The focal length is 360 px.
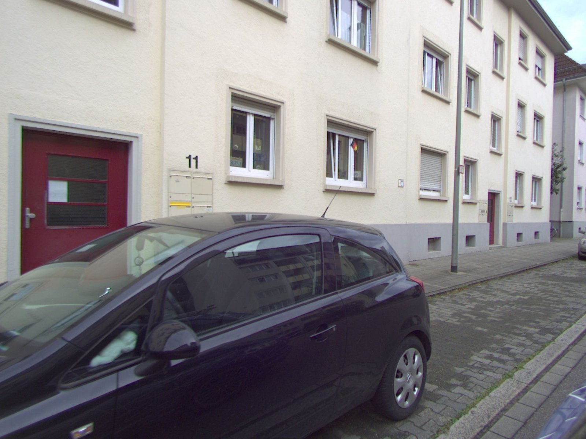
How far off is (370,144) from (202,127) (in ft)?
15.0

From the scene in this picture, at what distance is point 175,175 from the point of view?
5.52m

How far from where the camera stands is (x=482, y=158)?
1355cm

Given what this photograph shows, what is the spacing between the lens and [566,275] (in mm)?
9442

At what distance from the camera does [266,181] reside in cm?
656

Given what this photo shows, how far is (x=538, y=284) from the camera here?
26.2ft

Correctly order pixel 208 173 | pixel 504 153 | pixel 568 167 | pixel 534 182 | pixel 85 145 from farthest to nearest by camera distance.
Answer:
pixel 568 167
pixel 534 182
pixel 504 153
pixel 208 173
pixel 85 145

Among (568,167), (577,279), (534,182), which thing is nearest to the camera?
(577,279)

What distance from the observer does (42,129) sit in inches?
181

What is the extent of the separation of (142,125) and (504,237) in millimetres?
15338

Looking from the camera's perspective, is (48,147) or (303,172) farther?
(303,172)

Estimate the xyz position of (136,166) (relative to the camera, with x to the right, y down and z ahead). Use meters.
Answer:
(-2.29, -0.75, 5.28)

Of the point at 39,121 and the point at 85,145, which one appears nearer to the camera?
the point at 39,121

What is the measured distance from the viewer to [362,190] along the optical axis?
8449mm

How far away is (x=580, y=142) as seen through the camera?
80.7 ft

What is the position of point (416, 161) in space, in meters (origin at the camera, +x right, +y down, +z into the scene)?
(3.54, -1.62, 10.50)

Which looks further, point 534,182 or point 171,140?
point 534,182

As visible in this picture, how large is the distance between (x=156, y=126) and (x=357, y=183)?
4.90 m

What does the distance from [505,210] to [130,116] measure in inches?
608

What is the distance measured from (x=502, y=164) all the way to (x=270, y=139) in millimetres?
12547

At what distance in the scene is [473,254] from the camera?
12.3 m

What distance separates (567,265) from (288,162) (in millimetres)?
9823

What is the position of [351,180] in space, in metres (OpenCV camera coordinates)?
(1.37, -0.88, 8.61)
